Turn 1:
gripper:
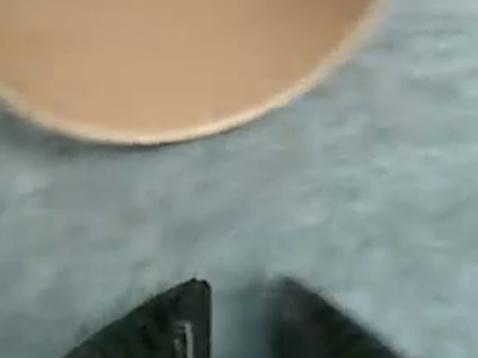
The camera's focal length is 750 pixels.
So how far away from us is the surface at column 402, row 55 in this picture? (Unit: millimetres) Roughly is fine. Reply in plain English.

From the lens, the surface at column 402, row 55 is about 145 mm away.

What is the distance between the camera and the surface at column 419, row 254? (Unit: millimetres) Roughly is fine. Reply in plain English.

Measured from the camera, the surface at column 419, row 254 is 128 mm away.

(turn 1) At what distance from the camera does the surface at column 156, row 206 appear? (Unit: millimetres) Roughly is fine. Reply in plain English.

The surface at column 156, row 206 sits 143 mm from the camera.

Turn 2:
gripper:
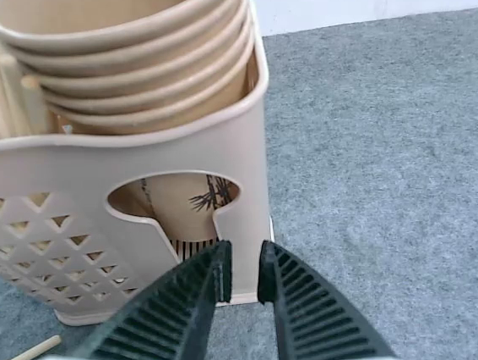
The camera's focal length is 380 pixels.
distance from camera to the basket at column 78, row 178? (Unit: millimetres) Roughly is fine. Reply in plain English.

The photo places the basket at column 78, row 178 at a depth of 131 mm.

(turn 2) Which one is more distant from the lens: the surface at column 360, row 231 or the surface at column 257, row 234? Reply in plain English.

For the surface at column 360, row 231 versus the surface at column 257, row 234, the deeper object is the surface at column 360, row 231.

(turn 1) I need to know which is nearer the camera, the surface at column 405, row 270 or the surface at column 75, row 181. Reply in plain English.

Of the two, the surface at column 405, row 270 and the surface at column 75, row 181, the one nearest the camera is the surface at column 405, row 270.

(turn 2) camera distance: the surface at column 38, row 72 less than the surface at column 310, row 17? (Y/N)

Y

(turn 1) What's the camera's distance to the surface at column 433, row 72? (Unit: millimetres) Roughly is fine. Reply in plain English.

By my estimate, the surface at column 433, row 72 is 142 mm from the camera.

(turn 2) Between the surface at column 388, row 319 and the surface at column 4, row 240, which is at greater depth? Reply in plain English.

Of the surface at column 388, row 319 and the surface at column 4, row 240, the one farther from the camera is the surface at column 388, row 319.

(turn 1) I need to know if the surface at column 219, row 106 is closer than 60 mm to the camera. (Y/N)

N

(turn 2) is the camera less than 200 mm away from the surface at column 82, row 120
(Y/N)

Y

